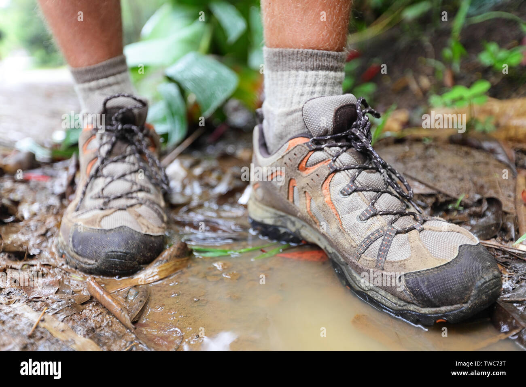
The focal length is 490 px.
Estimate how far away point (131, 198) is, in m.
0.553
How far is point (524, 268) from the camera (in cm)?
48.3
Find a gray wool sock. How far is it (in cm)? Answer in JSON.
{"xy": [296, 88], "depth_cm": 52.7}
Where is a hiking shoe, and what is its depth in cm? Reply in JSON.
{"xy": [368, 218], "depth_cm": 48.1}
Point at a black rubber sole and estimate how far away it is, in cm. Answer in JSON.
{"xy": [379, 306], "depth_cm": 45.9}
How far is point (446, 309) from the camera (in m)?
0.423
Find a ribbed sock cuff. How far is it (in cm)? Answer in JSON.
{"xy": [303, 59], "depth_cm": 51.4}
